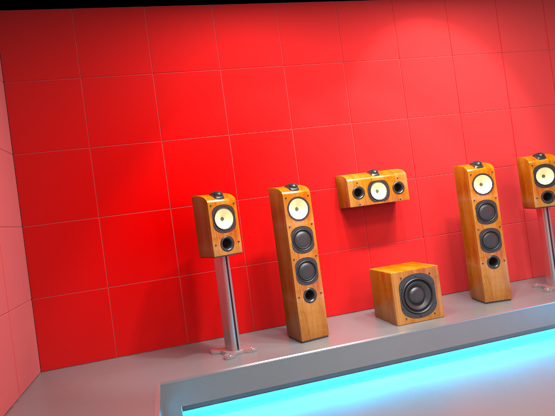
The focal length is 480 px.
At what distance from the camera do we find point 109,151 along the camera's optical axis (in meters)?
3.44

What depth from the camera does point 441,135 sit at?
4062 mm

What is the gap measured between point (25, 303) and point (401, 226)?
282 cm

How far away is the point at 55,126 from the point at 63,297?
3.91 ft

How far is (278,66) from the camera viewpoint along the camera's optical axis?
12.3 feet

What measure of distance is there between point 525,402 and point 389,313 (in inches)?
41.4

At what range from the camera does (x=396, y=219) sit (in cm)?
394

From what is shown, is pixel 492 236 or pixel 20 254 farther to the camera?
pixel 492 236

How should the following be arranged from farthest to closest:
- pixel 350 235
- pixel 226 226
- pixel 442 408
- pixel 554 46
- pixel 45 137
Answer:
pixel 554 46, pixel 350 235, pixel 45 137, pixel 226 226, pixel 442 408

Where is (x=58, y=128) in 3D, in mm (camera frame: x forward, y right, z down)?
(3363, -1534, -556)

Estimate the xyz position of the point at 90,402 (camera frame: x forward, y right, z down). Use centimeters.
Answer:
(255, -99, 103)

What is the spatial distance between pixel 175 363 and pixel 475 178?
8.11 feet

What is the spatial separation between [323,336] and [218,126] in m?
1.71

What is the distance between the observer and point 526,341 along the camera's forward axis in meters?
3.34

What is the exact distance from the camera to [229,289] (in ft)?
10.2

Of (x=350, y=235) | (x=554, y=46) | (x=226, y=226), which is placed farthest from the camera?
(x=554, y=46)

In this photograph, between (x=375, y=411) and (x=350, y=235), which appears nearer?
(x=375, y=411)

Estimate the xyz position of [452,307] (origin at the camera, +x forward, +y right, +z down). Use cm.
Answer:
(354, 129, 74)

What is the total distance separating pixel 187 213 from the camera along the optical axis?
3.55m

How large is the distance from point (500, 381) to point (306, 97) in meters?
2.38

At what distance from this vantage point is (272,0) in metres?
3.77

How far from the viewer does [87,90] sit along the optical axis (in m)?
3.42

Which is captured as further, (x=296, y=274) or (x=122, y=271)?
(x=122, y=271)
